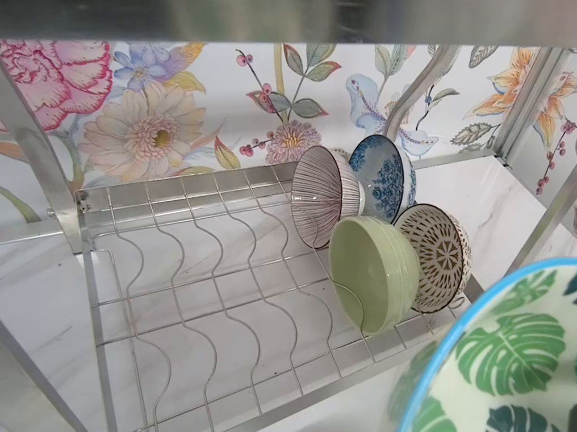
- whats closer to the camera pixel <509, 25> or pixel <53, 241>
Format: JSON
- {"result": "pixel <509, 25>"}
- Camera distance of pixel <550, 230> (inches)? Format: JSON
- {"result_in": 12.3}
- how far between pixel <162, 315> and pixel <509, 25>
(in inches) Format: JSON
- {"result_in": 14.2}
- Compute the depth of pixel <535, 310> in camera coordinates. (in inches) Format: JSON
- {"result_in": 4.2}
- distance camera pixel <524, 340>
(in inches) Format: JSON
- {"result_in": 4.5}
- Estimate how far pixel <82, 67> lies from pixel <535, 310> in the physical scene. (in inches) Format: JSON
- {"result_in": 19.4}
